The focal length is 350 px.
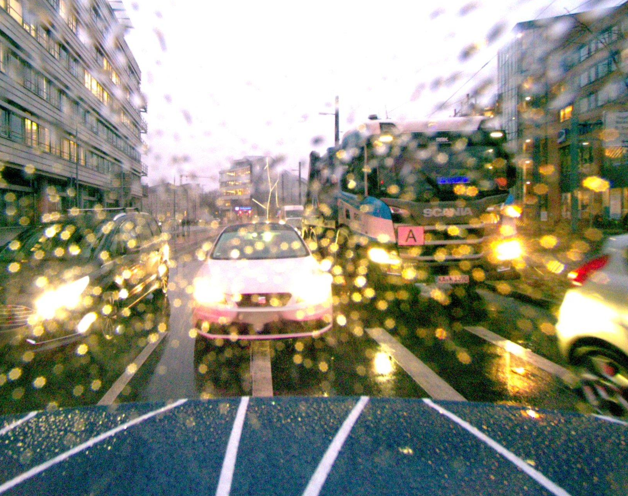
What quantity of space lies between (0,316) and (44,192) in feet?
72.9

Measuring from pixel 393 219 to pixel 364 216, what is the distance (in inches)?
17.3

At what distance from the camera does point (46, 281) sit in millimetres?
3652

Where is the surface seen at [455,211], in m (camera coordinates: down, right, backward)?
(-0.57, 2.05, -5.82)

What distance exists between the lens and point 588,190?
162 ft

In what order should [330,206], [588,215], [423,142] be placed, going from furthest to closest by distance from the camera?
[588,215] → [330,206] → [423,142]

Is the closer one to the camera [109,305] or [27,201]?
[109,305]

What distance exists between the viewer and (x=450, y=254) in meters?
5.83

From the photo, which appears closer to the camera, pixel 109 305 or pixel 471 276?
pixel 109 305

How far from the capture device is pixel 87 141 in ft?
82.3

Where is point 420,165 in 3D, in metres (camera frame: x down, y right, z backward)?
(-1.62, 1.98, -7.29)

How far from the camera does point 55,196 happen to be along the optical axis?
22384mm

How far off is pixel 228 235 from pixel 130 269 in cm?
174

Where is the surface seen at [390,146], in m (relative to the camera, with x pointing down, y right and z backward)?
(-1.59, 1.14, -5.71)

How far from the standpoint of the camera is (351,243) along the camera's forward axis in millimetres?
6495

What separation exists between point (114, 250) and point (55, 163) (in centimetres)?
2119

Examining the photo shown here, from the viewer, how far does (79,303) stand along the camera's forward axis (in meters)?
3.56

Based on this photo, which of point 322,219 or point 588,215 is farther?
point 588,215

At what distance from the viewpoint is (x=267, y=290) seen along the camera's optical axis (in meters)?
4.19

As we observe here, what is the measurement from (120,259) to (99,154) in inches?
1161

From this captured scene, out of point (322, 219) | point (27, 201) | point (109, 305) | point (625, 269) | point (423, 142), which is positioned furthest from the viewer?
point (27, 201)

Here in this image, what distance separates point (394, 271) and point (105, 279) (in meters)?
4.20

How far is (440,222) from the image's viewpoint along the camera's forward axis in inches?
228
